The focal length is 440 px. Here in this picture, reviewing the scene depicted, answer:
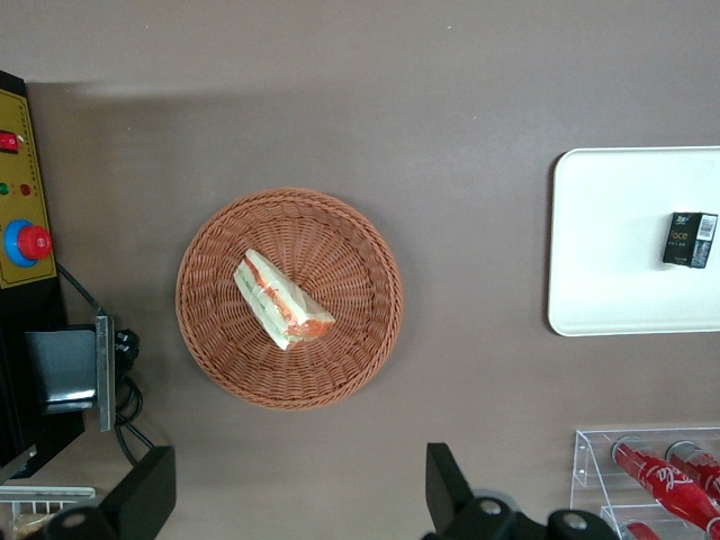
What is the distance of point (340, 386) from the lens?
593 millimetres

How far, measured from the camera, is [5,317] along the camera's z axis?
0.503 m

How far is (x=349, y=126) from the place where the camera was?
23.16 inches

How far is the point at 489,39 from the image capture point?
0.577 metres

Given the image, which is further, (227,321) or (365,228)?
(227,321)

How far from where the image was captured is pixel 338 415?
649 mm

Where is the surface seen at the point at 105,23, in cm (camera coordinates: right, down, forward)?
(-33.3, -32.6, 56.1)

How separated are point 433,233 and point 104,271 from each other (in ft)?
1.525

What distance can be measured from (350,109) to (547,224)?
0.318 metres

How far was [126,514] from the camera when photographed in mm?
108

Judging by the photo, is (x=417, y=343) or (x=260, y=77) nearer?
(x=260, y=77)

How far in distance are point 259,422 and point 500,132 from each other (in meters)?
0.540

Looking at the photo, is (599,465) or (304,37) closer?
(304,37)

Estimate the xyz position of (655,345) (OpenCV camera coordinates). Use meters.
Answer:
(0.437, 0.105, 0.648)

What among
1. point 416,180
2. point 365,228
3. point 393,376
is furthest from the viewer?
point 393,376

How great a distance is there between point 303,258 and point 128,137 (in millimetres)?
283

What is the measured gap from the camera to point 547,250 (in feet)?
2.041

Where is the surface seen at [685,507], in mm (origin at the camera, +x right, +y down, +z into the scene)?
(403, 290, 544)

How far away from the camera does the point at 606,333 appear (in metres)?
0.642

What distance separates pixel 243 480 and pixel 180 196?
431mm

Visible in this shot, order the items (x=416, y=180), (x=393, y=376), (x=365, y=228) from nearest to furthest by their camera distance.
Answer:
1. (x=365, y=228)
2. (x=416, y=180)
3. (x=393, y=376)

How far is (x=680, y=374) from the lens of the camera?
0.656 metres

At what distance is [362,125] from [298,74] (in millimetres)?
107
